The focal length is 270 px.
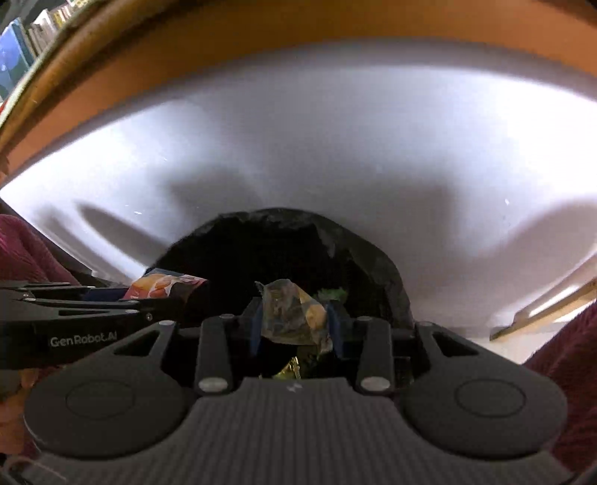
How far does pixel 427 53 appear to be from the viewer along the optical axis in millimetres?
117

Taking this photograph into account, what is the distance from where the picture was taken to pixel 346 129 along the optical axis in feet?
0.587

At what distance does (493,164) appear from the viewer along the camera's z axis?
16.8cm

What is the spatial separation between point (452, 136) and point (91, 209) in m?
0.485

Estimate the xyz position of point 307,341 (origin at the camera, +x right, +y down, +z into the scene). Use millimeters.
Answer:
(6, 47, 119)

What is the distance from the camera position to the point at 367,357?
0.222 feet

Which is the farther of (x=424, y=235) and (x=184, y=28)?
(x=424, y=235)

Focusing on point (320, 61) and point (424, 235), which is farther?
point (424, 235)

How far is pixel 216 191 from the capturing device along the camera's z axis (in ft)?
0.886

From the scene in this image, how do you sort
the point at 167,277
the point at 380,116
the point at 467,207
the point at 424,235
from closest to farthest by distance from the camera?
the point at 380,116
the point at 167,277
the point at 467,207
the point at 424,235

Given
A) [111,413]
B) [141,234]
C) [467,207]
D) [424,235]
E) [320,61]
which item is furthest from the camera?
[141,234]

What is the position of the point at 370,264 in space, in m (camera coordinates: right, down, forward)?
(0.067, 0.024, 0.238)

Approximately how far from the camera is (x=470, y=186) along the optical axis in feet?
0.634

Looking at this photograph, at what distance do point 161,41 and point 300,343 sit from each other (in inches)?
6.72

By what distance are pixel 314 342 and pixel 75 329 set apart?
10.1 centimetres

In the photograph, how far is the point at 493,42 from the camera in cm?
7.9

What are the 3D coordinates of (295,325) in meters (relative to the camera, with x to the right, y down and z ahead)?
(0.001, 0.039, 0.121)

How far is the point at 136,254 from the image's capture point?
491 mm

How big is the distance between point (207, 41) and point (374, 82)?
9.8cm

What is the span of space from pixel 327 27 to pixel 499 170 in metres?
0.167

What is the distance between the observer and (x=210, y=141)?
212mm

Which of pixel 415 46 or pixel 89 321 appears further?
pixel 415 46

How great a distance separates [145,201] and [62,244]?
566 millimetres
